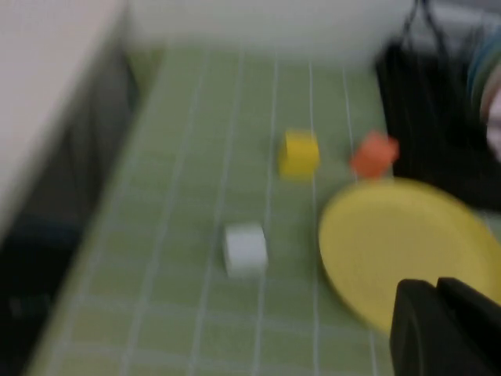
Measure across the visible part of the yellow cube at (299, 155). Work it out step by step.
Actual span ≈ 4.6 cm
Opposite edges: (279, 155), (318, 155)
Span in pixels = 318 - 279 = 39 px
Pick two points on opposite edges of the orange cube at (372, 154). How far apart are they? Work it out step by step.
Actual span ≈ 4.1 cm
Opposite edges: (360, 146), (390, 166)
Span in pixels = √((390 - 360)² + (166 - 146)²) = 36 px
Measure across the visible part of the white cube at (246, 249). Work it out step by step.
Actual span ≈ 3.8 cm
Opposite edges: (223, 252), (265, 248)
Span in pixels = √((265 - 223)² + (252 - 248)²) = 42 px
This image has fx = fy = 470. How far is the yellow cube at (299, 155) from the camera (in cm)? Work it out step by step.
Depth = focal length · actual span / span in pixels = 470 · 4.6 / 39 = 55.4 cm
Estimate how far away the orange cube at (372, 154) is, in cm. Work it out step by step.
Depth = focal length · actual span / span in pixels = 470 · 4.1 / 36 = 53.5 cm
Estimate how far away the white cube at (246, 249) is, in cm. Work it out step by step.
Depth = focal length · actual span / span in pixels = 470 · 3.8 / 42 = 42.5 cm
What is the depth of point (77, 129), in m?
0.84
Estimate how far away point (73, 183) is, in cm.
105.1
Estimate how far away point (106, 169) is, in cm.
99.8
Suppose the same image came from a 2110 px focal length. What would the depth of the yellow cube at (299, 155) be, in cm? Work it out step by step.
Depth = focal length · actual span / span in pixels = 2110 · 4.6 / 39 = 248.9 cm
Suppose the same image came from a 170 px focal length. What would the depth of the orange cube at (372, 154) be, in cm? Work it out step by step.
Depth = focal length · actual span / span in pixels = 170 · 4.1 / 36 = 19.4 cm
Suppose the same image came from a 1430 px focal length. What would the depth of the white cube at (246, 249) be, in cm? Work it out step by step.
Depth = focal length · actual span / span in pixels = 1430 · 3.8 / 42 = 129.4 cm
